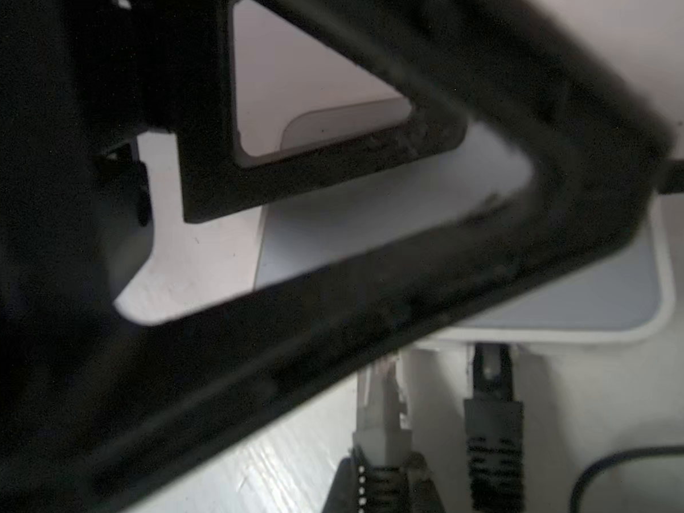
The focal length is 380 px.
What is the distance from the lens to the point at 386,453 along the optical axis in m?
0.09

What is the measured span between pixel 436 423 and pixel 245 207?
0.249 ft

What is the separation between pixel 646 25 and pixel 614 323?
3.88 inches

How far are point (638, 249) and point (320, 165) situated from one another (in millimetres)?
78

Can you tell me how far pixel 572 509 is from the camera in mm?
86

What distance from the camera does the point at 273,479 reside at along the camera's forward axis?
119 mm

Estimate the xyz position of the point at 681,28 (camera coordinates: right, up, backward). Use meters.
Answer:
(0.105, 0.066, -0.108)

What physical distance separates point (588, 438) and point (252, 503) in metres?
0.10

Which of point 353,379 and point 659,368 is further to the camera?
point 353,379

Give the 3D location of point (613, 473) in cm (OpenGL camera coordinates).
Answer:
(6.5, -4.8, -8.5)

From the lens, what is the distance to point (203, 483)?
12.8 cm

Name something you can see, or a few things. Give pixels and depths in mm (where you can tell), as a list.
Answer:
- black plug (491, 391): 88 mm
- pale grey plug (380, 409): 90 mm
- white switch (606, 297)

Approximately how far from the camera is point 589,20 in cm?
12.0

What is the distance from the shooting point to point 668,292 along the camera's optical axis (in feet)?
0.25

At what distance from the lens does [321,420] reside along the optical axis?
0.12 meters

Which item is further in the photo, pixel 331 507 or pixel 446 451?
pixel 446 451

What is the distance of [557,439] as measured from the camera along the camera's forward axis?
9.2 centimetres

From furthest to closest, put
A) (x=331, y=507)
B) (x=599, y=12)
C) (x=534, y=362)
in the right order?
(x=599, y=12) > (x=534, y=362) > (x=331, y=507)
